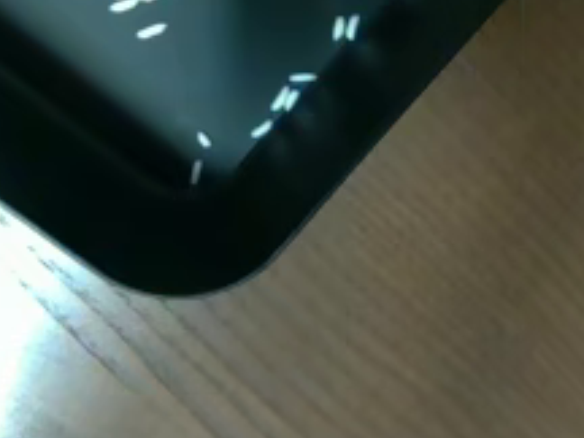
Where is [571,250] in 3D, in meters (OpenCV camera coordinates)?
(0.076, 0.008, 0.234)

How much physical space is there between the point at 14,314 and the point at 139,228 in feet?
0.165

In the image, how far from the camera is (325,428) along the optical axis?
24.6 centimetres

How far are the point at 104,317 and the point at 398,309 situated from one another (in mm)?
76

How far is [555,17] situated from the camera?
212 mm

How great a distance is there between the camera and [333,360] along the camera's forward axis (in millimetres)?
239

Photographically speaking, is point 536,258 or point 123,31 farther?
point 536,258

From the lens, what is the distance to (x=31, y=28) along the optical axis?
20.0 cm

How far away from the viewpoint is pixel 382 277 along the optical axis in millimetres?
232

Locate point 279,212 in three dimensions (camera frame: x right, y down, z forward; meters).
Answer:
(-0.002, -0.002, 0.191)

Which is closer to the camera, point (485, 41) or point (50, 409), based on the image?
point (485, 41)

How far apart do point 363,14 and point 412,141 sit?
0.036m

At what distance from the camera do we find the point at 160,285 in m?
0.183

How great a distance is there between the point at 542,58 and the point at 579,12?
1.5cm

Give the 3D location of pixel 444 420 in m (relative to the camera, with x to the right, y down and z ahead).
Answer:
(0.043, 0.056, 0.249)

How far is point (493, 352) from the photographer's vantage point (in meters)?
0.243

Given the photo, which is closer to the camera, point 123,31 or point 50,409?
point 123,31

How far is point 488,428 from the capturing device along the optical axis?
25.1 cm

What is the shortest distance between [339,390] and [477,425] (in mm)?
41

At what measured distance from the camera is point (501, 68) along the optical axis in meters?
0.215
